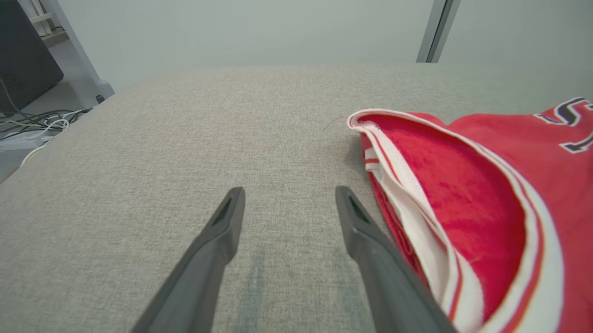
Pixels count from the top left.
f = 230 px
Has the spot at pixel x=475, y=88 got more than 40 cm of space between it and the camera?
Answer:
No
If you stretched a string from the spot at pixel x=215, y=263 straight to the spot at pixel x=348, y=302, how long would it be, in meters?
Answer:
~0.080 m
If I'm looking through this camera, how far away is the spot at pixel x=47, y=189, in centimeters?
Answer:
~18.6 cm
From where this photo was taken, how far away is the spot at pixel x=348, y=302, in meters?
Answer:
~0.118 m
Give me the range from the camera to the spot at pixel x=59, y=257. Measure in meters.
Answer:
~0.141 m
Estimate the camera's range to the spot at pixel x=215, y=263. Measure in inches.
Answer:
~2.8 in
